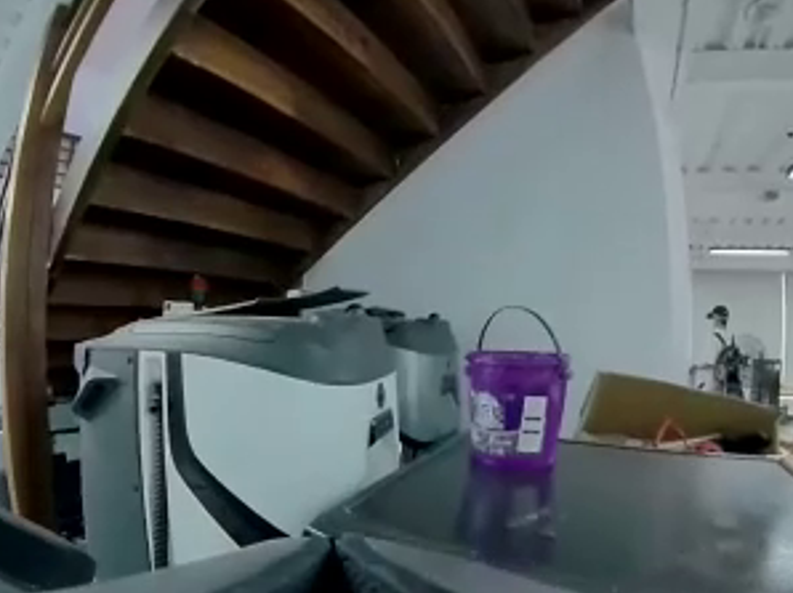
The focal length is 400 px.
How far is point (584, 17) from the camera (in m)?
1.25
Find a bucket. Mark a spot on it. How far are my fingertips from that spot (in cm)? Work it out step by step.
Where the fingertips would meet: pixel (320, 532), depth ≈ 10.7 cm
Bucket: pixel (517, 392), depth ≈ 54.7 cm
Forward = object depth - fingertip depth = 54.7 - 10.7 = 44.0 cm
Right of the fingertips ≈ 25.5 cm
Down from the fingertips ≈ 1.6 cm
Distance = √(forward² + right² + down²) = √(44.0² + 25.5² + 1.6²) = 50.9 cm
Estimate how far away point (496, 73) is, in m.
1.49
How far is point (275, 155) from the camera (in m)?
1.47
